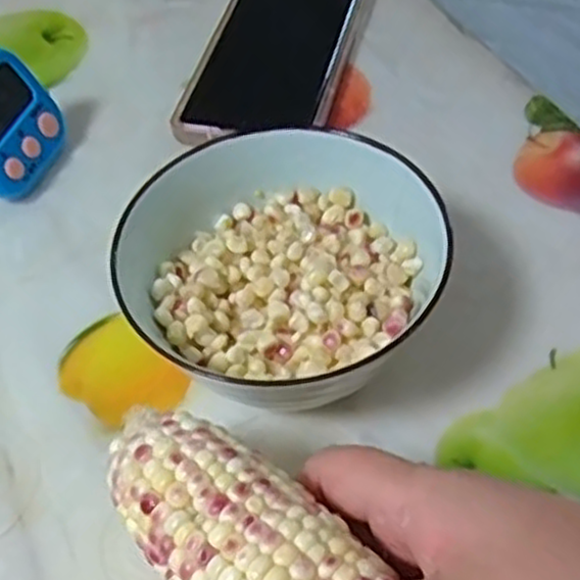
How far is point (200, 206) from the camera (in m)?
0.285
